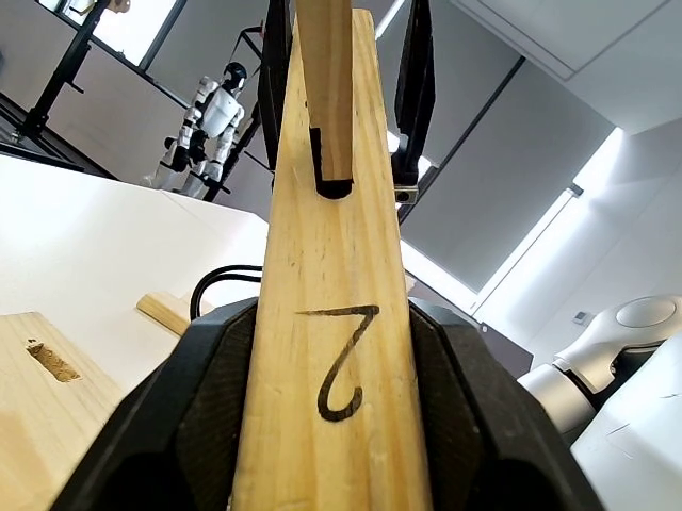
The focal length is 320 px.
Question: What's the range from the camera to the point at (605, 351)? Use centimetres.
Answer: Approx. 27.6 centimeters.

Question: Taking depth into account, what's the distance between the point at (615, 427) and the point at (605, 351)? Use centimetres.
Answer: Approx. 12.6 centimeters.

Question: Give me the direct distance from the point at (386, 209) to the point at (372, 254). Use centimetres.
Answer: Approx. 1.8 centimeters.

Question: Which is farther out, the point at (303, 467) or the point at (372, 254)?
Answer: The point at (372, 254).

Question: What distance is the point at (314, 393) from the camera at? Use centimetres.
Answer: Approx. 7.1 centimeters.

